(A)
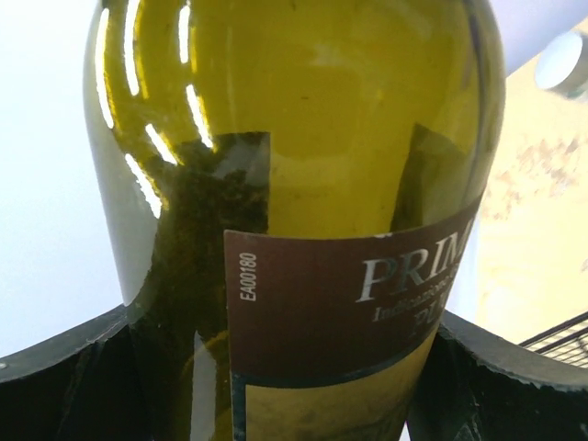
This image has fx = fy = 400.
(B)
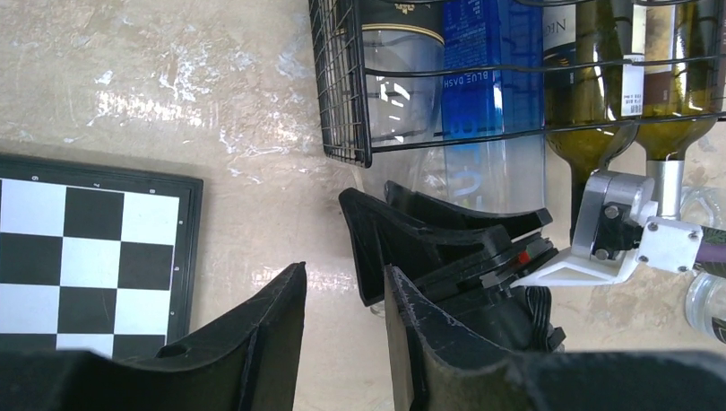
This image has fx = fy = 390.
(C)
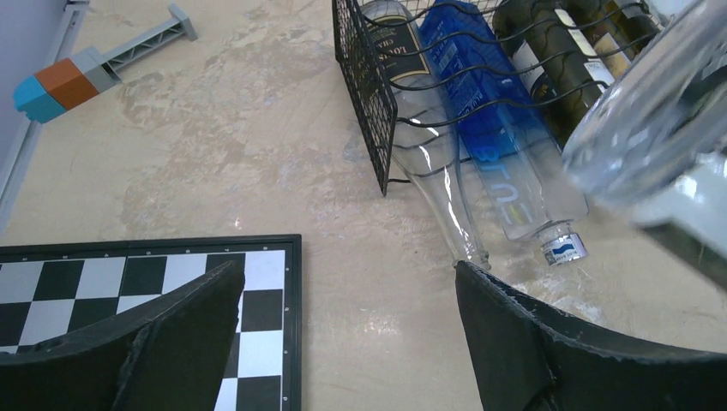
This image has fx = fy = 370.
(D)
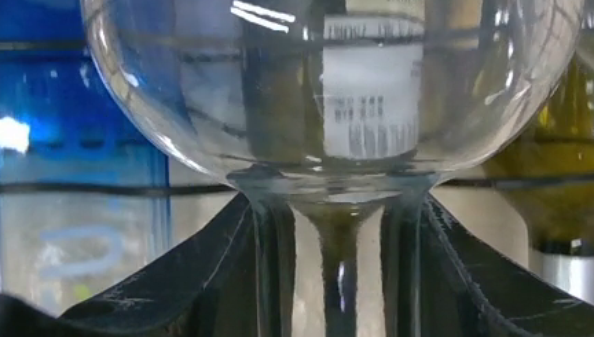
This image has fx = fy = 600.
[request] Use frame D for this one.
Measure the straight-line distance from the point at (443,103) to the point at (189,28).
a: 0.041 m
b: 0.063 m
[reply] b
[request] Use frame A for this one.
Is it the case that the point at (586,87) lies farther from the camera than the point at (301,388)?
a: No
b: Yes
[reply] b
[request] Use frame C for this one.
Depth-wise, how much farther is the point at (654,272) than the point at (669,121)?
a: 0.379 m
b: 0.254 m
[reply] b
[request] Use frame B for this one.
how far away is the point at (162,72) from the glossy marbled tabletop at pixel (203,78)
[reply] 0.028 m.
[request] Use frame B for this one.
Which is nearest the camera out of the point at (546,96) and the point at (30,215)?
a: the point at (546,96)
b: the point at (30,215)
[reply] b
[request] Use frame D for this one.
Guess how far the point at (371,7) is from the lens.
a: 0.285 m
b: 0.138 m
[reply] b
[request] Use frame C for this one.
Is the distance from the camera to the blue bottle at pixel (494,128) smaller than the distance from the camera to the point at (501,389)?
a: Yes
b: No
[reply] b
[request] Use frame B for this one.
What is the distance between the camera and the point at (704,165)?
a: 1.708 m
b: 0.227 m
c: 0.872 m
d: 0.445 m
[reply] d
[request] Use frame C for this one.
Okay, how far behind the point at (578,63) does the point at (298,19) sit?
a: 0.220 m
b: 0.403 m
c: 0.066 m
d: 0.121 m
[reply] d
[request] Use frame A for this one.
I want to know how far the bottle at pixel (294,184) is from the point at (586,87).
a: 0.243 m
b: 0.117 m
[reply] a
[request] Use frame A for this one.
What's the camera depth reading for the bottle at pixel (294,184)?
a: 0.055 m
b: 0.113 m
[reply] a
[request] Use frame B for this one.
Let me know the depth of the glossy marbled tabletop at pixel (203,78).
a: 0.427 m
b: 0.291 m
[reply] b
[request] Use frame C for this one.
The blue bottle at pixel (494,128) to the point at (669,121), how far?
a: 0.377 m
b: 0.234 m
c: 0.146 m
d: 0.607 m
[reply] b
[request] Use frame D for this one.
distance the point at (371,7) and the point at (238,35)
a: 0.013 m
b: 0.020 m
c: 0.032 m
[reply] c
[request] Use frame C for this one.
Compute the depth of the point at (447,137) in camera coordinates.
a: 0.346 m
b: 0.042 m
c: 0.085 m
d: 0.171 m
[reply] a
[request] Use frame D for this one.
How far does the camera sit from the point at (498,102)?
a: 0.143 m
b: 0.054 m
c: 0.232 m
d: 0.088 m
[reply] a
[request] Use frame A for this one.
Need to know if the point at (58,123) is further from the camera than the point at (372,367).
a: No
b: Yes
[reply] b
